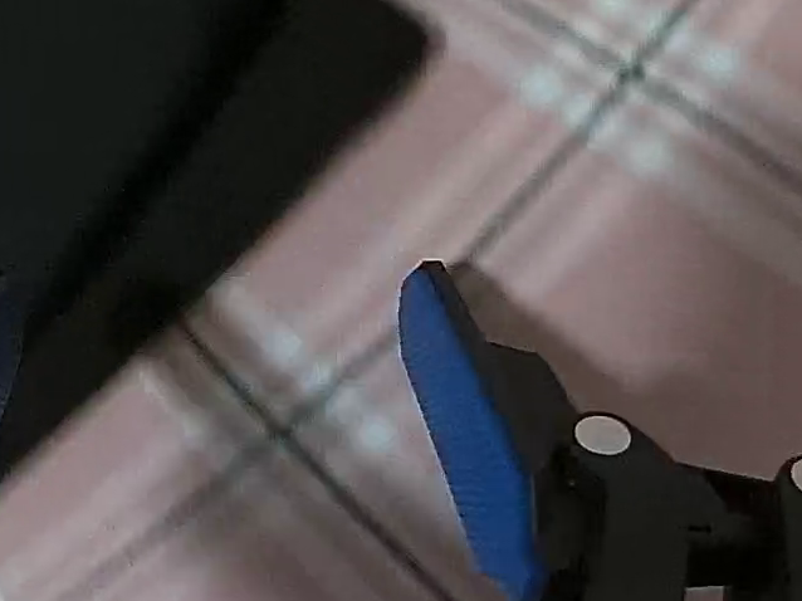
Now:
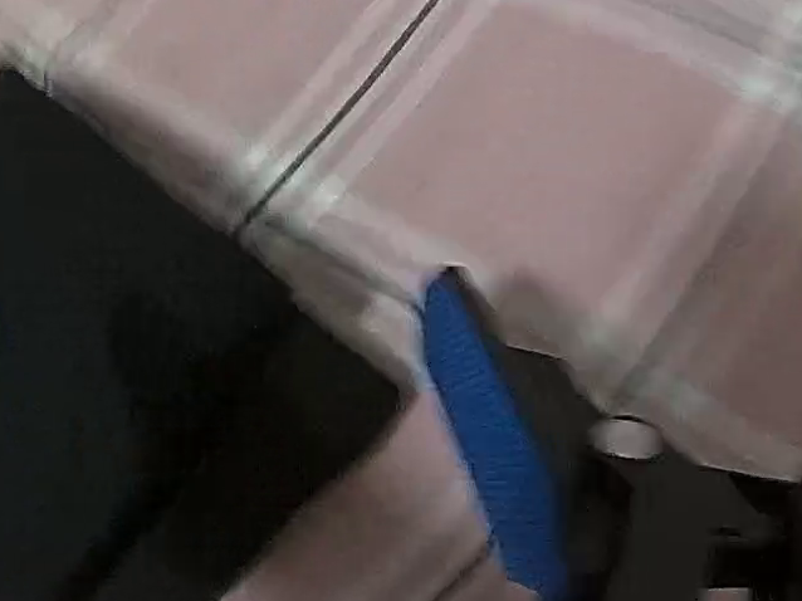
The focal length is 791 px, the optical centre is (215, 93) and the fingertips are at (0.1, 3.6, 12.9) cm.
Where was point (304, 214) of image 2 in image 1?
out of view
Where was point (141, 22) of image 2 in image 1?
out of view
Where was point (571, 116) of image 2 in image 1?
out of view
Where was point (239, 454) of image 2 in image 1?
[257, 99]
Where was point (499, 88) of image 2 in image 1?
out of view
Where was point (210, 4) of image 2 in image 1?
out of view
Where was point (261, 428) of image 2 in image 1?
[281, 74]
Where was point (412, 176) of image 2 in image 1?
out of view
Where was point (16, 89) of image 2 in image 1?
out of view
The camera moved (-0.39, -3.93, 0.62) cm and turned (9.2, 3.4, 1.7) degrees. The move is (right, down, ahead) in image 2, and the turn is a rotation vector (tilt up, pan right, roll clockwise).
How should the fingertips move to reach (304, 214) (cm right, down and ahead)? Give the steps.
Match in image 1: out of view, so can't triangulate
Estimated depth ≈ 15.5 cm
Right of the camera = (x - centre x) · depth / focal length = (304 - 215) · 15.5 / 791 = 1.7 cm
Down from the camera = (y - centre y) · depth / focal length = (214 - 93) · 15.5 / 791 = 2.4 cm
Offset = (right, down, depth) - fingertips = (1.7, 2.4, 15.5) - (0.1, 3.6, 12.9) = (1.6, -1.2, 2.6) cm
Between the fingers? no
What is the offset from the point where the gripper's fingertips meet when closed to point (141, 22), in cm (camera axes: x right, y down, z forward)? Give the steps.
Match in image 1: out of view, so can't triangulate
Estimated depth ≈ 20.4 cm
Right of the camera = (x - centre x) · depth / focal length = (141 - 215) · 20.4 / 791 = -1.9 cm
Down from the camera = (y - centre y) · depth / focal length = (22 - 93) · 20.4 / 791 = -1.8 cm
Offset = (right, down, depth) - fingertips = (-1.9, -1.8, 20.4) - (0.1, 3.6, 12.9) = (-2.0, -5.4, 7.5) cm
Between the fingers? no
